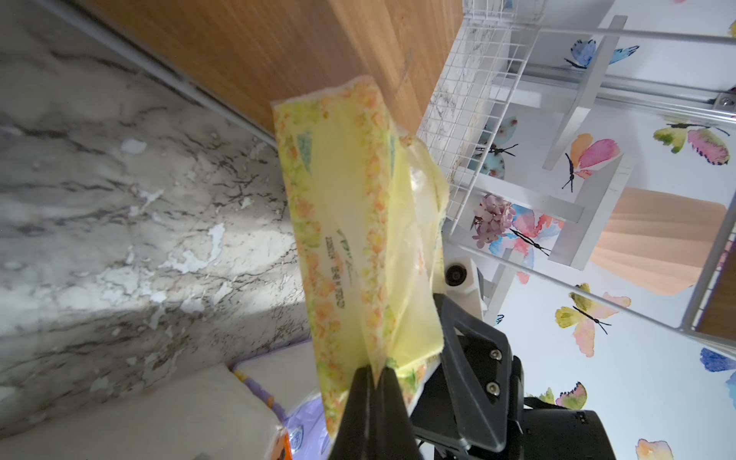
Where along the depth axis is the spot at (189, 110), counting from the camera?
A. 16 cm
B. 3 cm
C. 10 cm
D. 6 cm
C. 10 cm
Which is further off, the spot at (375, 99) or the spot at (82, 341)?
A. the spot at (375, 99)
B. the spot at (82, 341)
B. the spot at (82, 341)
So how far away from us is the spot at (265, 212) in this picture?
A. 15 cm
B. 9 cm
A. 15 cm
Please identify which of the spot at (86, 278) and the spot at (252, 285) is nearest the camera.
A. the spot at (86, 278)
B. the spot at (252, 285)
A. the spot at (86, 278)
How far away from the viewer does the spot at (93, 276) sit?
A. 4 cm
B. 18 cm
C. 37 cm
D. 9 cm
D. 9 cm
